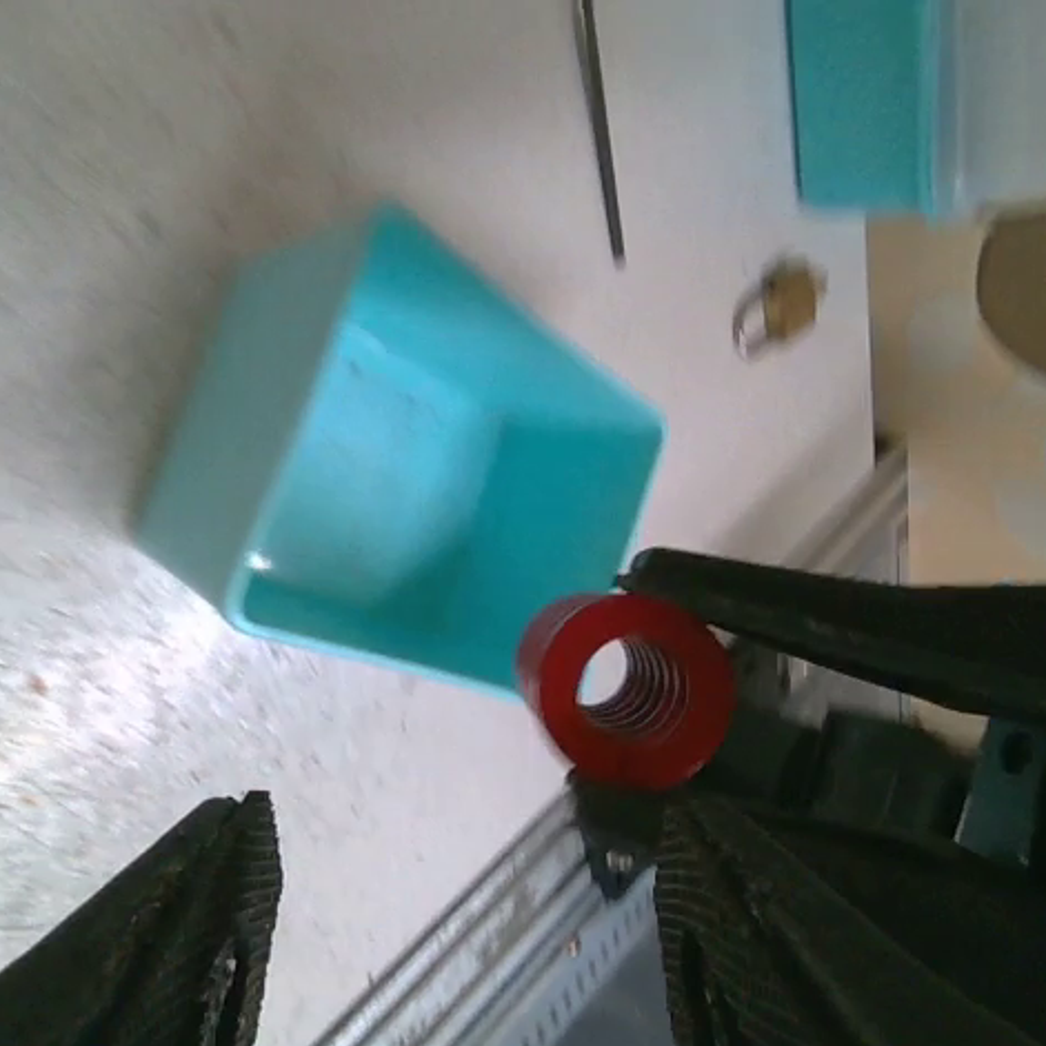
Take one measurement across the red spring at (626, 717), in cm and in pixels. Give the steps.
Real span ≈ 2.5 cm
Endpoints: (626, 596), (626, 785)
Apparent span = 785 − 596 = 189 px
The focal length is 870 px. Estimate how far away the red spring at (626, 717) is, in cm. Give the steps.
Depth = focal length × real span / apparent span = 870 × 2.5 / 189 = 11.5 cm
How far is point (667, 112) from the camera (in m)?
0.383
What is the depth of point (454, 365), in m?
0.300
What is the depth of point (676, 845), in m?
0.093
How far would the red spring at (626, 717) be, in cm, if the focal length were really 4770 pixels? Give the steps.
Depth = focal length × real span / apparent span = 4770 × 2.5 / 189 = 63.1 cm
